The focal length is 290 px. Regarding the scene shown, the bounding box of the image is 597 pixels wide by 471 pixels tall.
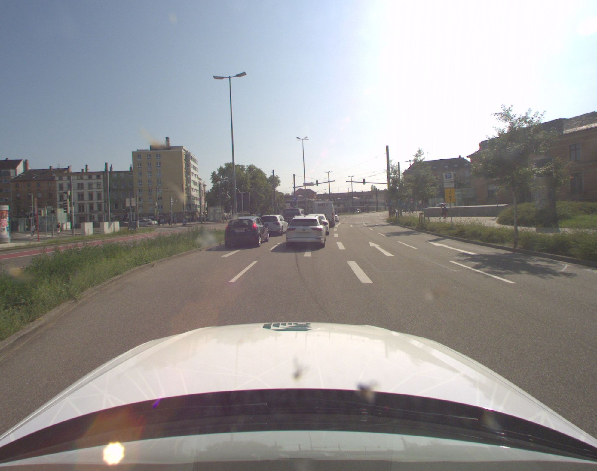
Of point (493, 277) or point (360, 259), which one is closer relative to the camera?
point (493, 277)

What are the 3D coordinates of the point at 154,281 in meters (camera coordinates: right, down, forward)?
(-3.34, 1.03, 6.65)

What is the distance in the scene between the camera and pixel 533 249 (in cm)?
1054

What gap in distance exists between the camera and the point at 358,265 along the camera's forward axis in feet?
27.8

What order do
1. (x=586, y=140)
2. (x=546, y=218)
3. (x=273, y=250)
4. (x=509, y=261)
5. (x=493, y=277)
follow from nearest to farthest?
(x=493, y=277), (x=509, y=261), (x=273, y=250), (x=546, y=218), (x=586, y=140)

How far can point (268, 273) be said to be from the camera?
7.69 metres

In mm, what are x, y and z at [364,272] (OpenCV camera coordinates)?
(1638, 902, 7591)

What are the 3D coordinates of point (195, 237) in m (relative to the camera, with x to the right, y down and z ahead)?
(-5.72, 0.07, 15.89)

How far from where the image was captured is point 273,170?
37629mm

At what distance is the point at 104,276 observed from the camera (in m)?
6.35

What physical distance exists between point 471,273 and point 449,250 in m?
4.53

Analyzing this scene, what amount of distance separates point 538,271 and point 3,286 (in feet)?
37.3

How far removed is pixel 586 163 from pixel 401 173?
28.4 meters

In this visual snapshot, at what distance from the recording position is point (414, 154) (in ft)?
76.7

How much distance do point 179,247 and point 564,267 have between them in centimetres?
1149

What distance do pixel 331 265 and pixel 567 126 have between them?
54.7m

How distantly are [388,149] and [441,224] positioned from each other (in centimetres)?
2577

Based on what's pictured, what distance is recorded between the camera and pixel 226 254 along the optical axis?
36.9ft

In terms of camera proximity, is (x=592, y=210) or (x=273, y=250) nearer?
(x=273, y=250)

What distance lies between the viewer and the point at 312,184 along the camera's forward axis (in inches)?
1707

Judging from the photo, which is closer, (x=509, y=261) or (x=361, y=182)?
(x=509, y=261)

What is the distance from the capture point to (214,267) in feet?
27.8

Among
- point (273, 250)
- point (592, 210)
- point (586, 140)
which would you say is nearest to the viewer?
point (273, 250)
